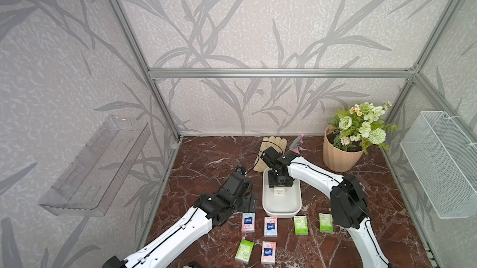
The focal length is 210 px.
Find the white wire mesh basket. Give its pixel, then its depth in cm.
(456, 177), 63.2 cm
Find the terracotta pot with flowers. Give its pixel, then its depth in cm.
(353, 131), 87.5 cm
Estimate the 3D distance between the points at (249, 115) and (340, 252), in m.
0.786
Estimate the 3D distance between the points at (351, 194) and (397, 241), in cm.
43.4
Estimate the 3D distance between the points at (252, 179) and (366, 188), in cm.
54.6
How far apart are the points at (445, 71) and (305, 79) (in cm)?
54.2
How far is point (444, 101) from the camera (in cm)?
82.4
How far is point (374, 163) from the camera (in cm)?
110.5
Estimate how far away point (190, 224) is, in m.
0.495
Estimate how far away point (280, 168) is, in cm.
71.5
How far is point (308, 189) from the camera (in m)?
1.010
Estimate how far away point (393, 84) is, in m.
1.031
